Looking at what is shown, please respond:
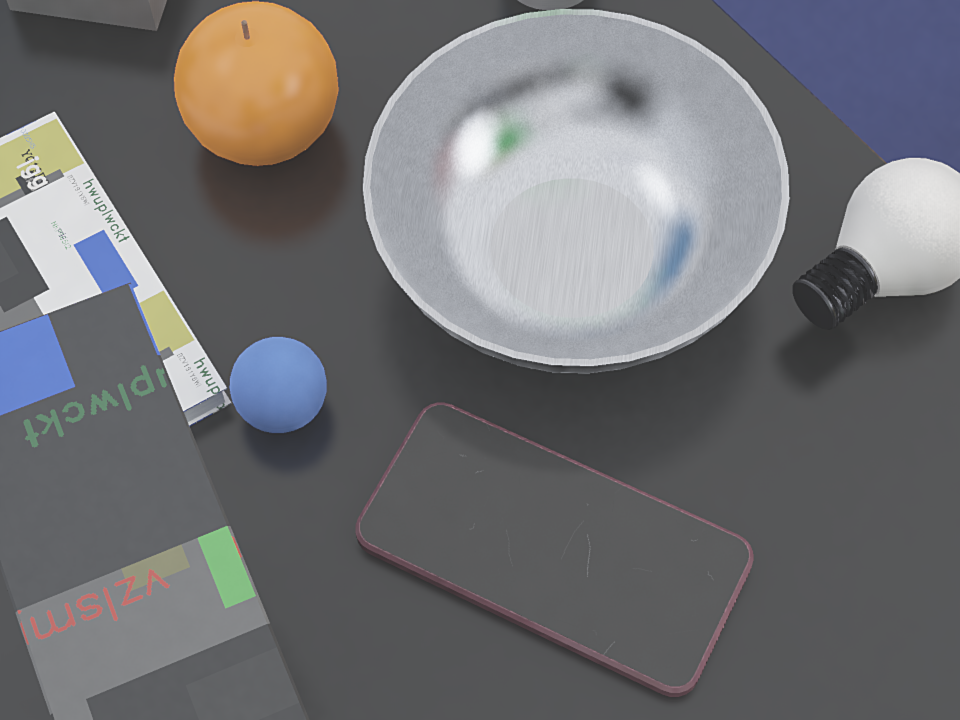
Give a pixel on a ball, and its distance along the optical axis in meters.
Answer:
[278, 385], 0.747 meters

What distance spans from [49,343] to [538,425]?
26.9 centimetres

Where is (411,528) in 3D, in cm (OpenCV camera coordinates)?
(-2.8, 6.8, 74.9)

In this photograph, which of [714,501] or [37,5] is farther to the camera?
[37,5]

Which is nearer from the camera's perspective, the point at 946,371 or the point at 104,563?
the point at 104,563

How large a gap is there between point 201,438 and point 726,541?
0.728 ft

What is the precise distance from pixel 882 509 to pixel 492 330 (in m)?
0.177

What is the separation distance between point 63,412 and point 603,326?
0.303 meters

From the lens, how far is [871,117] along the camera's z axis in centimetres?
187.1

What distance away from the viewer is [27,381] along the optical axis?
0.554 m

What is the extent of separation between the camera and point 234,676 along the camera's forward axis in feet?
1.674

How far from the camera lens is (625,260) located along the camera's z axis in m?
0.811

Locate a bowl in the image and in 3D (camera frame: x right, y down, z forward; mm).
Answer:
(576, 189), at (43, -76, 828)

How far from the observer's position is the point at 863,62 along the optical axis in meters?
1.903

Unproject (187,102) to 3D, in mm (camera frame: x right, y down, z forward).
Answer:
(-126, -111, 802)

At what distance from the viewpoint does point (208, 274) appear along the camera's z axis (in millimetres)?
816

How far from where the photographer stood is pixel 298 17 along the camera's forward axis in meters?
0.811

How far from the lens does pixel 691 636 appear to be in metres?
0.725

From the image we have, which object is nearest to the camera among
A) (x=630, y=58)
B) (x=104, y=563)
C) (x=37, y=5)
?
(x=104, y=563)
